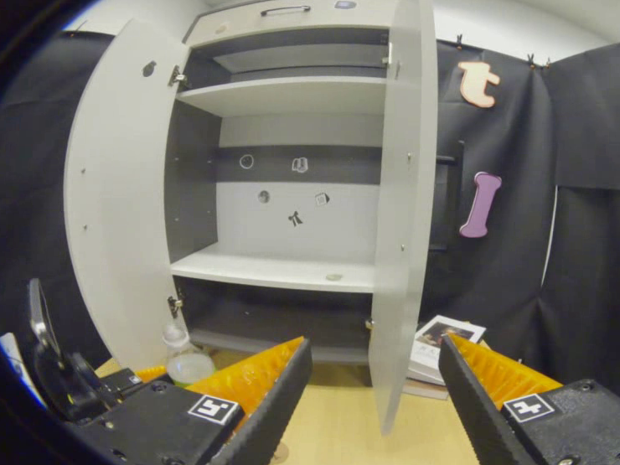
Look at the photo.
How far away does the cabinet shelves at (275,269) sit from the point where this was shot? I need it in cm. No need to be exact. 59 centimeters
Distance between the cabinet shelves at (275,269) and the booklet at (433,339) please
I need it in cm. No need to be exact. 46 centimeters
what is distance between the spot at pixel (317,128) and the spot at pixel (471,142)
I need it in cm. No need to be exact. 63 centimeters
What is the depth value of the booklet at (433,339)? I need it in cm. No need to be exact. 61 centimeters
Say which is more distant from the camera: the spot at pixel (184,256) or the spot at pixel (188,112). the spot at pixel (184,256)
